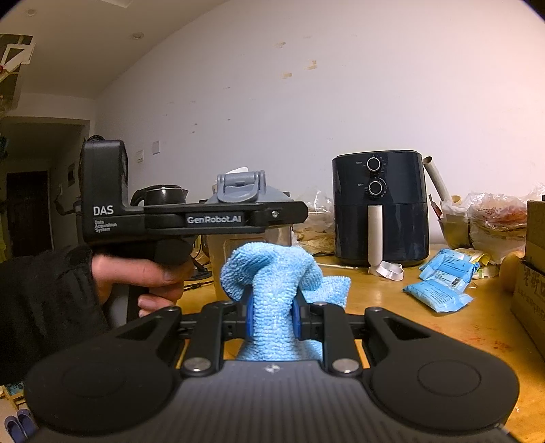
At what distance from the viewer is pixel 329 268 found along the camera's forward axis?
0.626 metres

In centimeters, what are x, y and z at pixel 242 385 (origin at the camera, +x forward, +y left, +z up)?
(4.8, 0.6, -3.4)

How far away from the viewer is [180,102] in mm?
1452

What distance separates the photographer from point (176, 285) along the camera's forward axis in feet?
0.699

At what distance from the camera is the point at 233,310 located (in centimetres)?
9.7

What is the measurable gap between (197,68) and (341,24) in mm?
945

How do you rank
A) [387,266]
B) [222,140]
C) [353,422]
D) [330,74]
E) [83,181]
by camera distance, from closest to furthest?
[353,422] < [83,181] < [387,266] < [330,74] < [222,140]

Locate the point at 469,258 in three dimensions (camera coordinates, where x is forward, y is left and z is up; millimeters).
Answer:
(396, -402, -55)

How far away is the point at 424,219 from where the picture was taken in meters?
0.548

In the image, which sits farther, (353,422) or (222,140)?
(222,140)

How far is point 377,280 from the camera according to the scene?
19.48 inches

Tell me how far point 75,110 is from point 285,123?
2559 millimetres

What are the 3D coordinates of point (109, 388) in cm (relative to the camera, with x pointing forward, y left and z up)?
(3.9, 3.6, -3.5)

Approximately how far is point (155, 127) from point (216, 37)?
2.570ft

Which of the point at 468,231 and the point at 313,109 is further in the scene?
the point at 313,109

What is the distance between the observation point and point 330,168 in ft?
3.446

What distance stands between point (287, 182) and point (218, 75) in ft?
2.670

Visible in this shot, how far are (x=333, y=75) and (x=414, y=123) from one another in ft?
1.374

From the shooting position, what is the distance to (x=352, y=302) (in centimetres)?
40.3

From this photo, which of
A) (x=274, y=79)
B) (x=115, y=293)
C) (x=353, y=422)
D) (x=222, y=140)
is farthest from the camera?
(x=222, y=140)

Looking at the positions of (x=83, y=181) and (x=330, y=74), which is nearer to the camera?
(x=83, y=181)

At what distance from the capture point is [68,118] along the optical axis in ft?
6.250

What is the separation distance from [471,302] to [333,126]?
91.3cm
